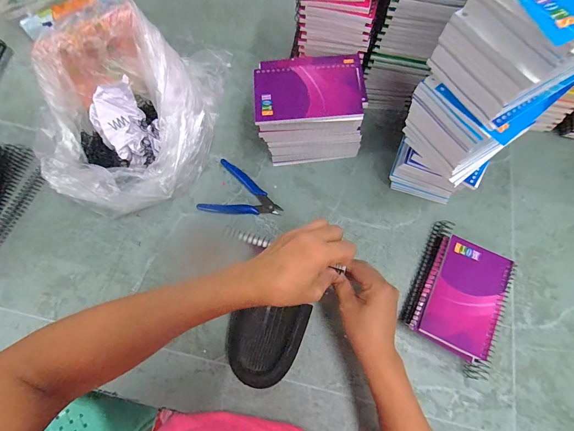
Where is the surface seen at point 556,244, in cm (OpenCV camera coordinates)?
(37.5, 4.1, 43.2)

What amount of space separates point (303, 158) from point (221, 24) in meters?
0.337

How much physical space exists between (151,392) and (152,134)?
34.8cm

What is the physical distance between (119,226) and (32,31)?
1.025 ft

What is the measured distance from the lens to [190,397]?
384mm

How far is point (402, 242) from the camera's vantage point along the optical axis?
440 mm

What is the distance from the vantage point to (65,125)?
0.460 metres

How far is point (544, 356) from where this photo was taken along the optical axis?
386 mm

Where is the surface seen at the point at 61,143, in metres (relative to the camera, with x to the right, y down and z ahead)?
(-0.317, -0.101, 0.437)

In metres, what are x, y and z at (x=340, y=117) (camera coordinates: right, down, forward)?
(0.064, -0.118, 0.377)

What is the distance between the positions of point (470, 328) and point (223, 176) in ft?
1.271

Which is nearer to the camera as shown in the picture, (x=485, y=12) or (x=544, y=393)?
(x=485, y=12)

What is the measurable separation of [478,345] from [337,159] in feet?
1.003

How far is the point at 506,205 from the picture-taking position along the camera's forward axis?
45.4 centimetres

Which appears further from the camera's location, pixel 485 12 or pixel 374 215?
pixel 374 215

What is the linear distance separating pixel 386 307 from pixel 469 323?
13.1cm

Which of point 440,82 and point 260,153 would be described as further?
point 260,153

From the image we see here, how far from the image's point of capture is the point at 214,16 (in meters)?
0.604

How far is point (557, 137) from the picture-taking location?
48.8 cm

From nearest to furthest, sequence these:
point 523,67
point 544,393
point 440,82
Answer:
point 523,67, point 440,82, point 544,393

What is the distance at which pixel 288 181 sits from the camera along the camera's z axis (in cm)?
47.5

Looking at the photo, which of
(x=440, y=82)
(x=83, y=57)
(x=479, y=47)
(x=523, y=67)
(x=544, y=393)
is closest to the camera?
(x=523, y=67)

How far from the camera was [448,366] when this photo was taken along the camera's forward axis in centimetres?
38.9
